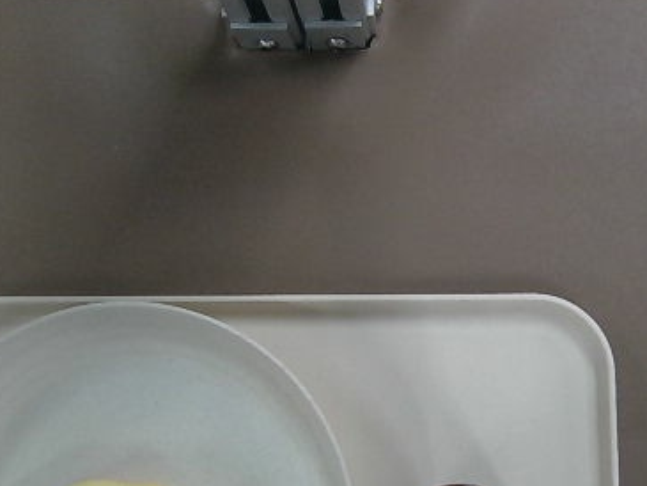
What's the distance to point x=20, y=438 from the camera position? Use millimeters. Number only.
377
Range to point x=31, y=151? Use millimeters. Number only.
412
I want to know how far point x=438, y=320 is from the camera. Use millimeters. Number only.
366
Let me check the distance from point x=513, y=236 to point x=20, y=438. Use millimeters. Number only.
239
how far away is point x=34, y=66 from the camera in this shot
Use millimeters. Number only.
421
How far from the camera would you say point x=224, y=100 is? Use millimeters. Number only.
404
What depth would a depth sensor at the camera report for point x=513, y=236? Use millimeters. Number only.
370
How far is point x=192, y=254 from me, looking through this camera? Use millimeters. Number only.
390
